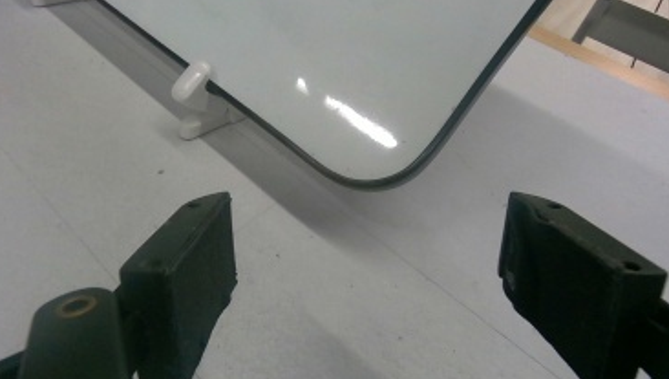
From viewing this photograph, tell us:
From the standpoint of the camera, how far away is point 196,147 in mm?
203

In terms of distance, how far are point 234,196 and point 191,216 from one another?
102 mm

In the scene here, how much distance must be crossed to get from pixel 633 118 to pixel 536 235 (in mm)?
285

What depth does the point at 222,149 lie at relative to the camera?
0.674 feet

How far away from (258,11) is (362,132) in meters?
0.08

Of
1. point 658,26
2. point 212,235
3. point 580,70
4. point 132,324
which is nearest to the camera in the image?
point 132,324

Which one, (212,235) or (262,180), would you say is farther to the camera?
(262,180)

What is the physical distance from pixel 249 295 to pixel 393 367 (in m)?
0.06

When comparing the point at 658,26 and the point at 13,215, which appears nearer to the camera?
the point at 13,215

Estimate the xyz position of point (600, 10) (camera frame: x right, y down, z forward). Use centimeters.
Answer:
(86.8, -58.5, 130.3)

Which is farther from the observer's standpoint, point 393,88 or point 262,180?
point 262,180

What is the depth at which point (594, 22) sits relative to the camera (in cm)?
133.3

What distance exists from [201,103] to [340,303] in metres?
0.12

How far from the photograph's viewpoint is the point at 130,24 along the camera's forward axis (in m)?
0.22

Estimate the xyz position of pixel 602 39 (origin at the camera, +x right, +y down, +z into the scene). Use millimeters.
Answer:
(900, -503, 1340)

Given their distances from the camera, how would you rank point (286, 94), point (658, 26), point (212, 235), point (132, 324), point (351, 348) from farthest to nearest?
point (658, 26), point (286, 94), point (351, 348), point (212, 235), point (132, 324)

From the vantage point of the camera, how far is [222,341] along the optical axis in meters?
0.14

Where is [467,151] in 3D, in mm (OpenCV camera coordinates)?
(79, -23, 238)

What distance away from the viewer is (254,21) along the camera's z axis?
0.622 feet

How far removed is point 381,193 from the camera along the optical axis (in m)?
0.20

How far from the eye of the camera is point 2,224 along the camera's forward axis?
0.515 feet

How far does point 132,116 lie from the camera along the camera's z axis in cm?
21.2

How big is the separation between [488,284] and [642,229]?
0.11 m
